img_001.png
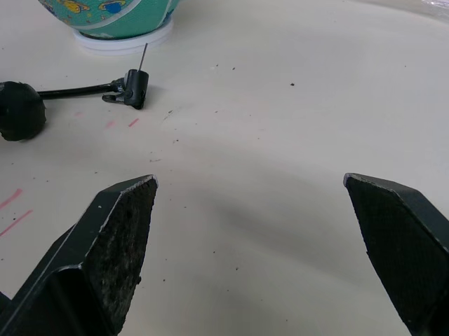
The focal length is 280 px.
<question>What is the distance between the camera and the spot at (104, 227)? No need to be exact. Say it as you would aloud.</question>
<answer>sixty-three millimetres</answer>
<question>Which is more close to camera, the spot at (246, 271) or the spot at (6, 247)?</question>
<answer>the spot at (246, 271)</answer>
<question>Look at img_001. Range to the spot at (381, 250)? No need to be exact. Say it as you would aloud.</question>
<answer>seventy-nine millimetres</answer>
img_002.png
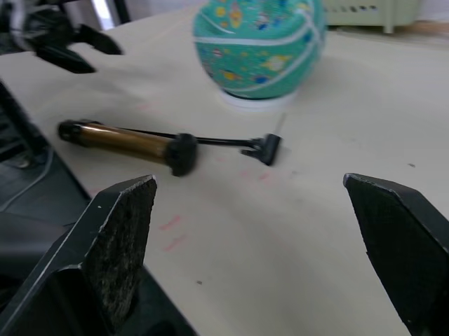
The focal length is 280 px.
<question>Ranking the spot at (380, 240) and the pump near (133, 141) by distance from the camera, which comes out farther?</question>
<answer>the pump near (133, 141)</answer>
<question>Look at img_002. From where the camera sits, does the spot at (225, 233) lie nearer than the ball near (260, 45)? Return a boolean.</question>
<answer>true</answer>
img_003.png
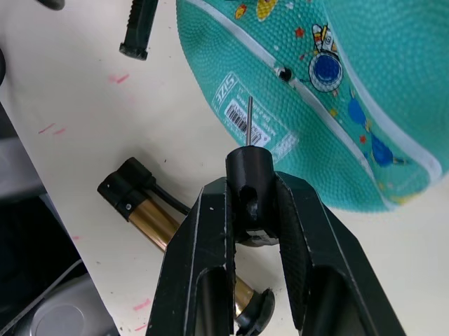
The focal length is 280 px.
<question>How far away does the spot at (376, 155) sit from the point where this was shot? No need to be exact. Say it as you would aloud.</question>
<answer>one hundred twenty-two millimetres</answer>
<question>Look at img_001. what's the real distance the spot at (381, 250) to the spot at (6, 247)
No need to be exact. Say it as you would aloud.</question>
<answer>one hundred ninety-one millimetres</answer>
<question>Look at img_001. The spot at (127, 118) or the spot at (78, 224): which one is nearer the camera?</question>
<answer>the spot at (78, 224)</answer>
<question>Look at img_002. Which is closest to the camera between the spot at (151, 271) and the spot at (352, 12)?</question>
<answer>the spot at (151, 271)</answer>
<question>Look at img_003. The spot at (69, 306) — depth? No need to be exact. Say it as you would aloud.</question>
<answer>three hundred sixty-two millimetres</answer>
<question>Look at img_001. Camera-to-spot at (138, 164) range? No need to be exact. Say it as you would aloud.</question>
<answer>one hundred ninety-four millimetres</answer>
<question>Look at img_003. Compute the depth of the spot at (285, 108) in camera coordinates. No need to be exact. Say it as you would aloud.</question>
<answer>one hundred thirty-nine millimetres</answer>
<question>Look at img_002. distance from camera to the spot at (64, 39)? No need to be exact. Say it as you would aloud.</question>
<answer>three hundred sixty-six millimetres</answer>
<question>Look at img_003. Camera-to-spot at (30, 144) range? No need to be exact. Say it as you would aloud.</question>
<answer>two hundred eighty-two millimetres</answer>
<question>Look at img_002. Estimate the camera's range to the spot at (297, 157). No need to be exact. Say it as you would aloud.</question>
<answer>two hundred eighty-eight millimetres</answer>
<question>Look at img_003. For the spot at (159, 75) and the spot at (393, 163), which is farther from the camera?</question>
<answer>the spot at (159, 75)</answer>
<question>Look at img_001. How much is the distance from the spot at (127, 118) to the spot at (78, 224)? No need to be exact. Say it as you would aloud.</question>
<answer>one hundred eighty millimetres</answer>
